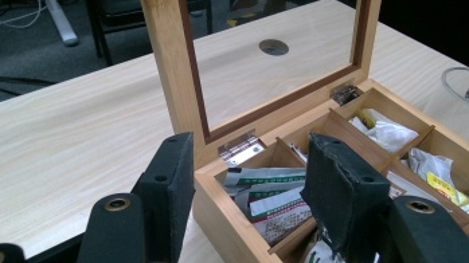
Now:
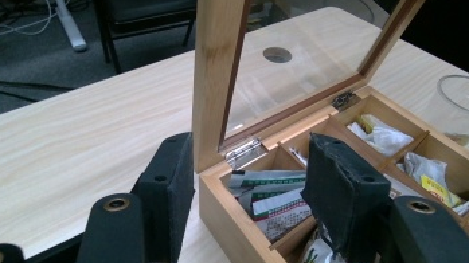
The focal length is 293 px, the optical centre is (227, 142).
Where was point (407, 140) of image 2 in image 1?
[412, 135]
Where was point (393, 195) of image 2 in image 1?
[397, 193]
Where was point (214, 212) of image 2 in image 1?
[208, 212]
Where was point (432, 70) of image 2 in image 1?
[432, 63]
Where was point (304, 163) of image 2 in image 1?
[304, 159]
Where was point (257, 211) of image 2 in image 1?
[254, 212]
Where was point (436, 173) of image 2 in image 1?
[441, 170]
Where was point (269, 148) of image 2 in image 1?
[267, 144]
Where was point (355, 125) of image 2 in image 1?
[356, 120]
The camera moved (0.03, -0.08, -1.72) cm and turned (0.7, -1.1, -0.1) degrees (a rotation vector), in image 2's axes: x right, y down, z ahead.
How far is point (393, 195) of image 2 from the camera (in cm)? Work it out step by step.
Match in image 1: (397, 193)
Lens distortion: small
Without the rotation = (397, 193) rotated by (-0.7, 1.1, 0.1) degrees = (405, 198)
Shift in x = 405 - 393 = 12 px
Pixels from centre = 405 - 227 = 178 px
Depth = (focal length * move right - pixels from centre * move ahead) / shift = (293 * 0.03 - 178 * (-1.72)) / 12 = (8.79 - (-306.16)) / 12 = 314.95 / 12 = 26.2 cm
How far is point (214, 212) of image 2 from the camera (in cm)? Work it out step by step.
Match in image 1: (208, 212)
Lens distortion: small
Without the rotation = (208, 212) rotated by (-0.7, 1.1, 0.1) degrees = (213, 216)
Shift in y = 216 - 212 = 4 px, too small to triangulate
Estimated depth ~ 24.7 cm
